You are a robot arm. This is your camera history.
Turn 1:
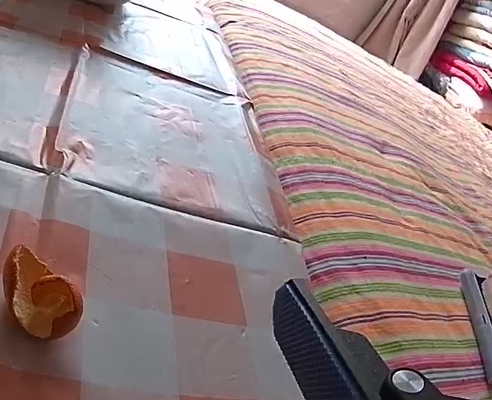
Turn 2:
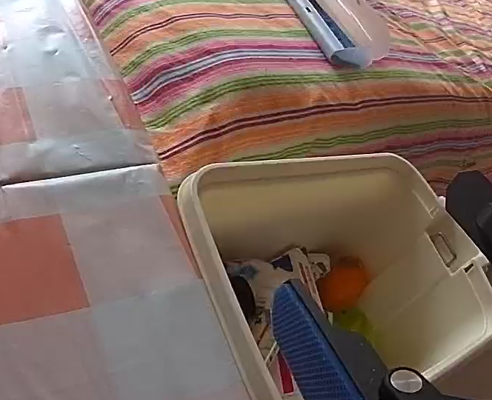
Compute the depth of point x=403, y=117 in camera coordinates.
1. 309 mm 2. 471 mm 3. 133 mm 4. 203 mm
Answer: 2
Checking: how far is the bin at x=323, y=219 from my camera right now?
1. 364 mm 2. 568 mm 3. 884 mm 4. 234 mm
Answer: 1
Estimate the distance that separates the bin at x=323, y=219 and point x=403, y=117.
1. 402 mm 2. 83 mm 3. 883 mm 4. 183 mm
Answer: 4
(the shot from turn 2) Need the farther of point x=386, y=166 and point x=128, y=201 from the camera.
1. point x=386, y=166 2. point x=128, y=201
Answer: 1
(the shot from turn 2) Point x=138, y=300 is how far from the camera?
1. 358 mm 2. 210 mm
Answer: 2
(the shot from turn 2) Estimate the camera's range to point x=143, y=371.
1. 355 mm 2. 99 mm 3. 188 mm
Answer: 3
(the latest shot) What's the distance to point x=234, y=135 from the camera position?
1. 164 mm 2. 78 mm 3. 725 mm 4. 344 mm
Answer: 4
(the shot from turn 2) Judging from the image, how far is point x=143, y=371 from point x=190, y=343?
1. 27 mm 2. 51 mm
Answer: 1
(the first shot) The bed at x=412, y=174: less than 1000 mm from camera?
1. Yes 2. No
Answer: 1
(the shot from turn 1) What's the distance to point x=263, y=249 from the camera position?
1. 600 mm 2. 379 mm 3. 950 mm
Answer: 2
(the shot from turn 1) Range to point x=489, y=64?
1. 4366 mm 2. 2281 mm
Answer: 2
